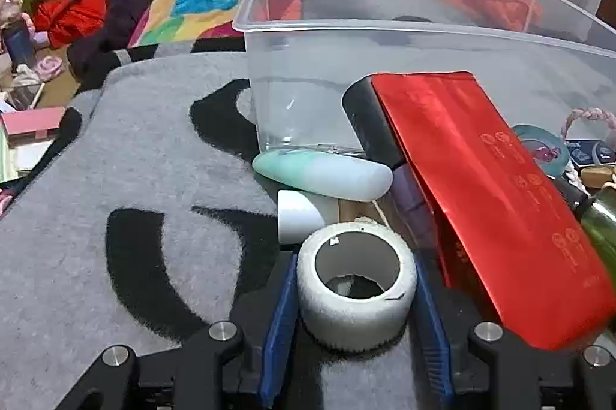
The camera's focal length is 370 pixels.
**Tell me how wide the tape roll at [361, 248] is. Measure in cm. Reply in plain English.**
The true width of the tape roll at [361, 248] is 3.4 cm.

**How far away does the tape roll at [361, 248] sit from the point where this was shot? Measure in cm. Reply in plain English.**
Measured from the camera, the tape roll at [361, 248] is 12.1 cm away.

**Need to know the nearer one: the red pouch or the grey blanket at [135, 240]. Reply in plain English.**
Checking the red pouch against the grey blanket, the one with less depth is the red pouch.

